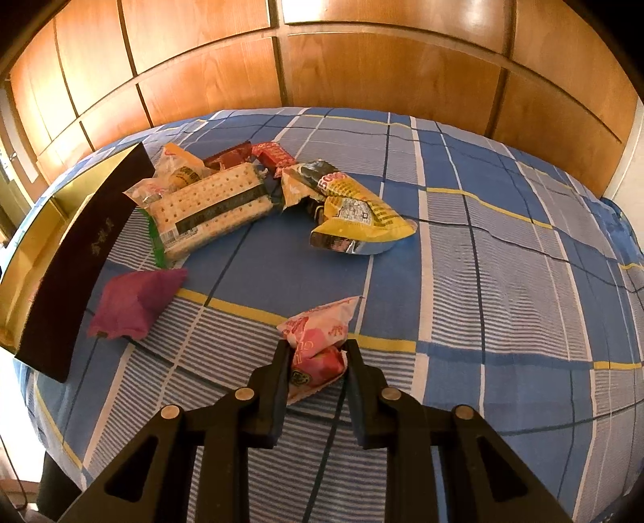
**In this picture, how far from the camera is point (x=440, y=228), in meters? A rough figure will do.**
About 0.18 meters.

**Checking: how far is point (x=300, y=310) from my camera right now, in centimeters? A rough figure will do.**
About 14 centimeters.

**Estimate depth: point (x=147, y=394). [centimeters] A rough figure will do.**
About 11 centimeters.

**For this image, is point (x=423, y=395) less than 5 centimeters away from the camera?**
Nope.

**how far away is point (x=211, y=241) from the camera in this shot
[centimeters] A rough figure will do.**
About 17 centimeters.

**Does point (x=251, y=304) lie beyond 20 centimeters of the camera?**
Nope.

